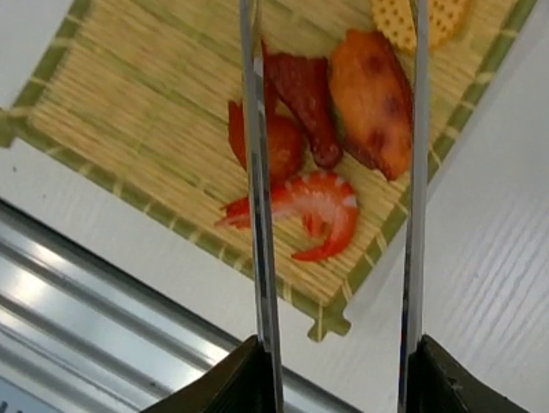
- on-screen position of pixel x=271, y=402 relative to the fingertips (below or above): below
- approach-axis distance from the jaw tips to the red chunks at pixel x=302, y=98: 16 centimeters
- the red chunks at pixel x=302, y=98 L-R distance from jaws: left by 2 centimeters
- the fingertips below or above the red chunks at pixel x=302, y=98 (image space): below
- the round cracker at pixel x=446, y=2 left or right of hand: right
